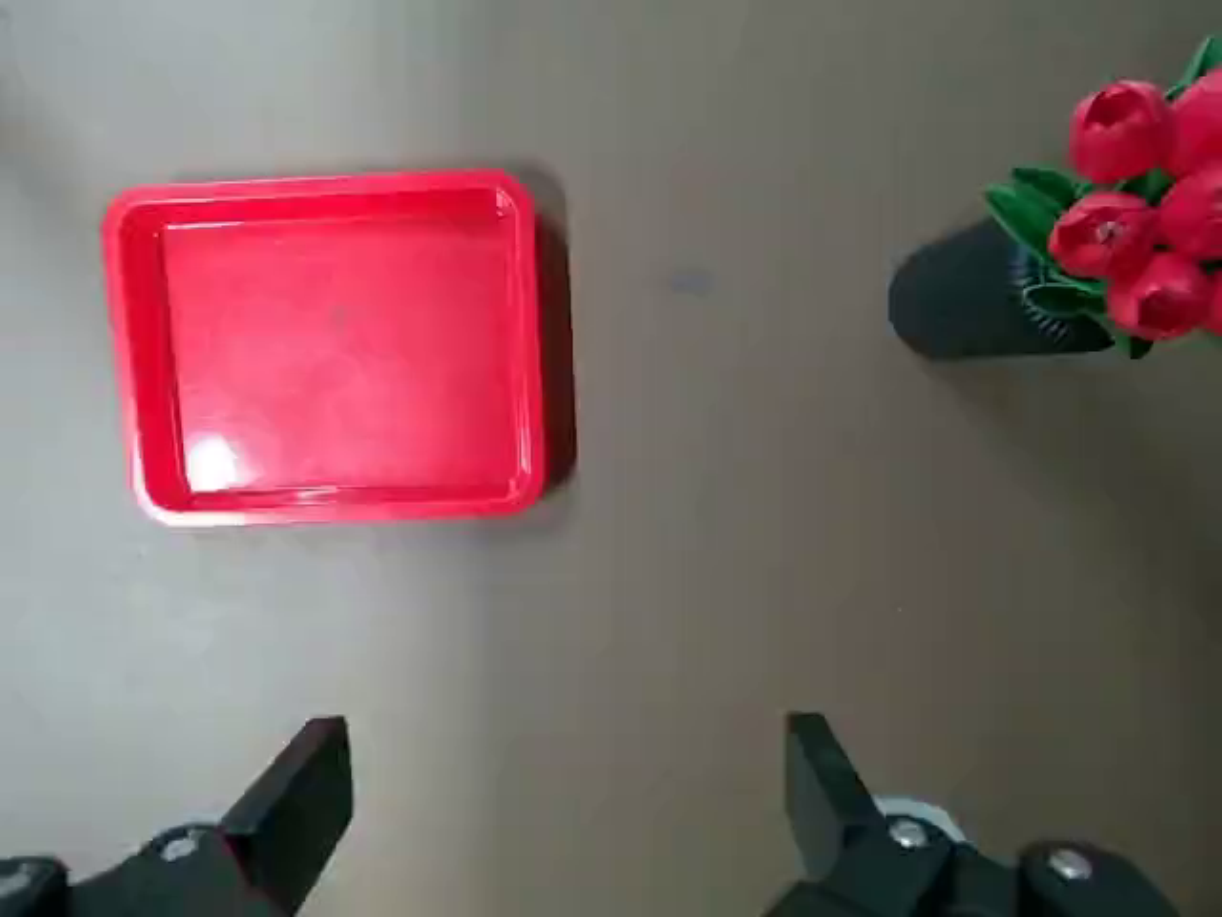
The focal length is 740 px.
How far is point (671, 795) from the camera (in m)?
0.64
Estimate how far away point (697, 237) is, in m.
0.58
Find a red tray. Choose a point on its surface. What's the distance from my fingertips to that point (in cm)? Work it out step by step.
Where the fingertips would meet: pixel (573, 721), depth ≈ 15.6 cm
Red tray: pixel (329, 335), depth ≈ 59.6 cm
Forward = object depth - fingertip depth = 59.6 - 15.6 = 44.0 cm
Right of the fingertips ≈ -22.1 cm
Down from the fingertips ≈ -15.7 cm
Straight-line distance = √(forward² + right² + down²) = √(44.0² + (-22.1)² + (-15.7)²) = 51.7 cm
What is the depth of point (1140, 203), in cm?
27.9
